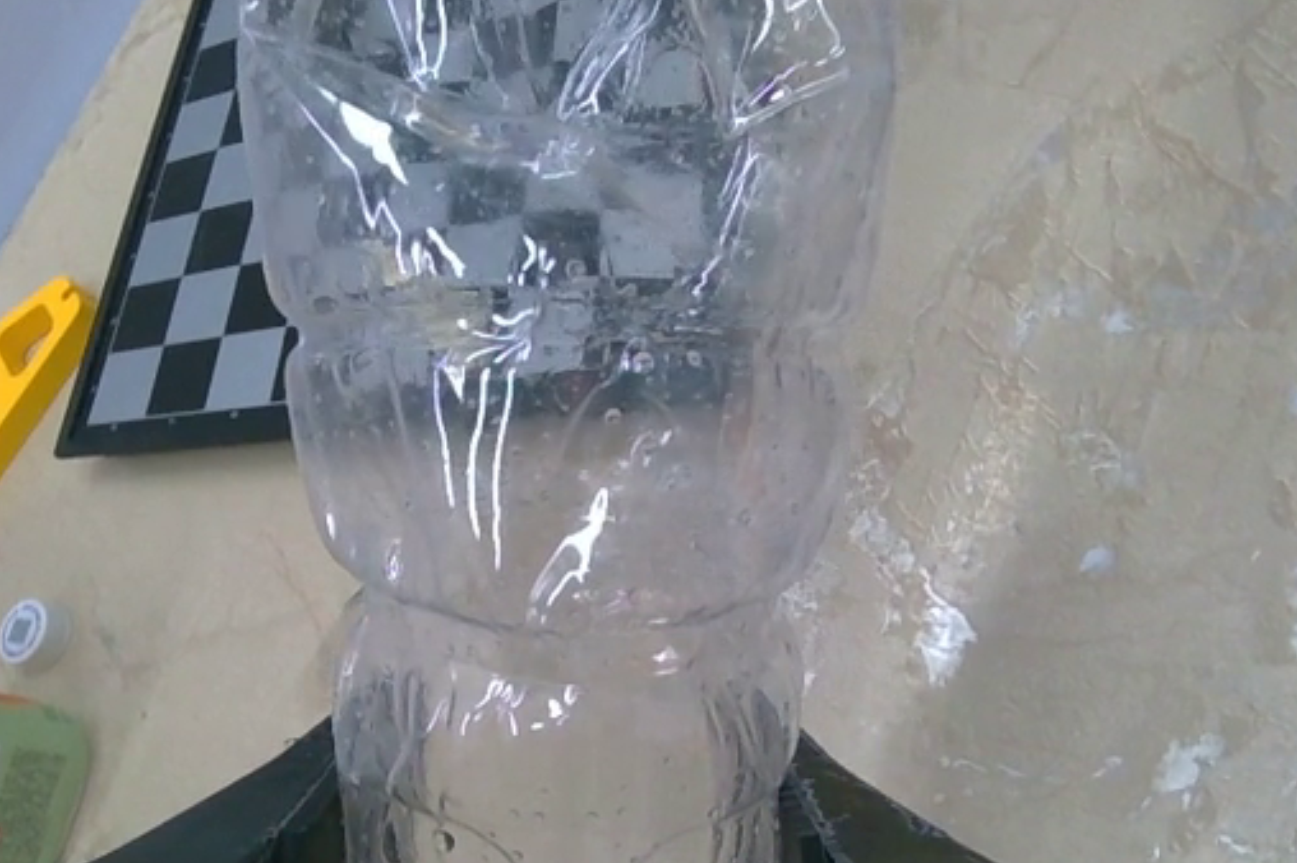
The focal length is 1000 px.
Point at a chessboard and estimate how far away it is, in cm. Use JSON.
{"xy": [192, 340], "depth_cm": 43.5}
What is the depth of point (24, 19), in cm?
57.4
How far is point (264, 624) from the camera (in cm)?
39.4
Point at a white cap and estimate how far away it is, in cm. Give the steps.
Pixel: (34, 634)
Edges: (23, 667), (44, 604)
Size in pixels = √((44 − 23)² + (667 − 604)²) = 66 px
True size ≈ 2.8 cm
Depth = focal length × true size / size in pixels = 1000 × 2.8 / 66 = 42.4 cm
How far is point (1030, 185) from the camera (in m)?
0.329
